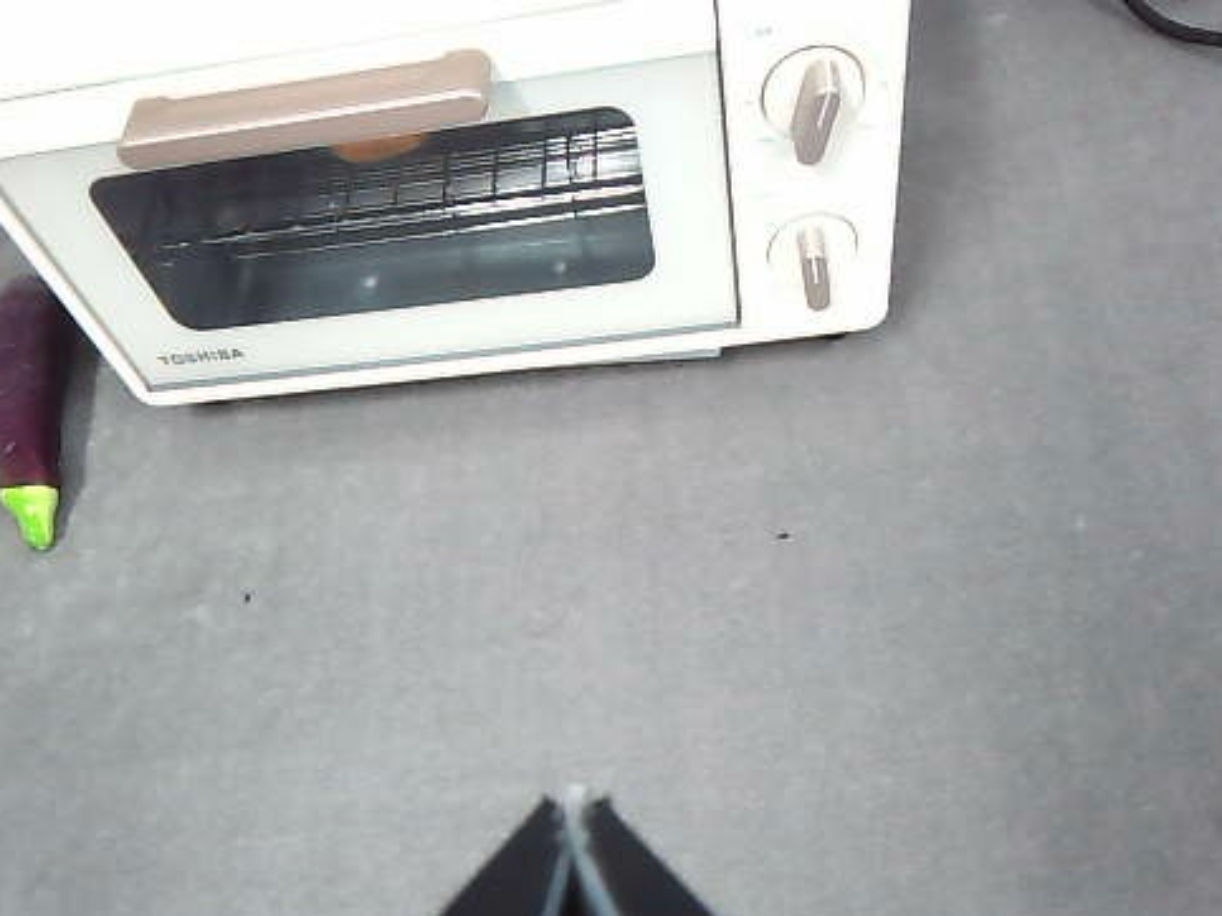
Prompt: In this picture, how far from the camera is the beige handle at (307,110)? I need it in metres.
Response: ~0.394 m

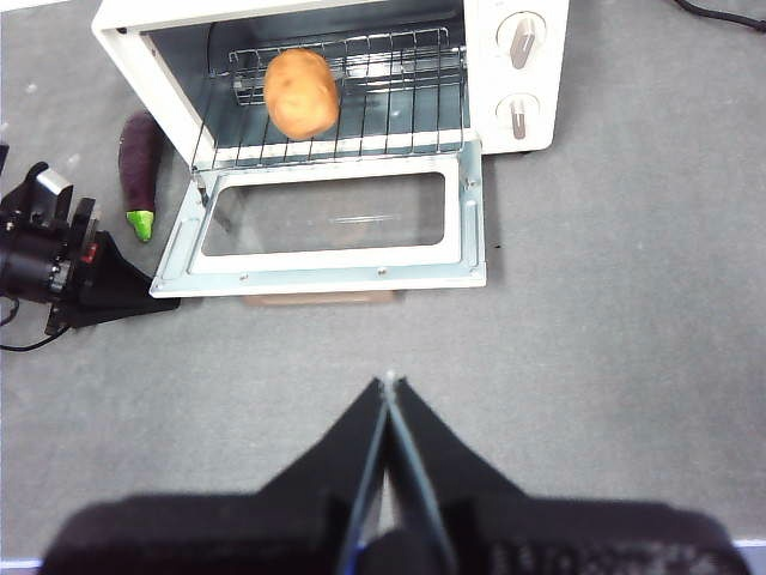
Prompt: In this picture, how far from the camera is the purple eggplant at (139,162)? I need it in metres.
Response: ~0.570 m

